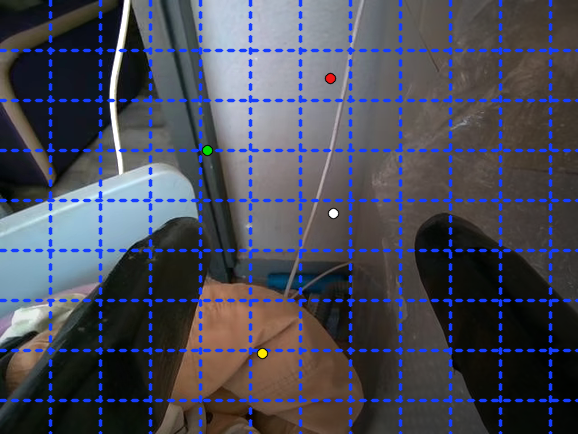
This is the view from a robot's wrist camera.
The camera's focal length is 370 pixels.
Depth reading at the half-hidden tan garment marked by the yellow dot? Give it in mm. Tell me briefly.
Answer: Looks like 245 millimetres.
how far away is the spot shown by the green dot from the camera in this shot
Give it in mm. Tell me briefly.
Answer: The camera is 778 millimetres from the spot shown by the green dot.
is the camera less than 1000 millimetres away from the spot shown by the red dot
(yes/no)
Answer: Yes.
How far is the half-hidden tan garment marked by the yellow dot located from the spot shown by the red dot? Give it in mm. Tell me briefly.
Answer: approx 587 millimetres
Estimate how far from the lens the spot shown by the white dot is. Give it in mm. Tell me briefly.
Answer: It's roughly 875 millimetres from the lens.
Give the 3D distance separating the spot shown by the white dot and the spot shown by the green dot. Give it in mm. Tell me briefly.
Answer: About 327 millimetres, straight-line.
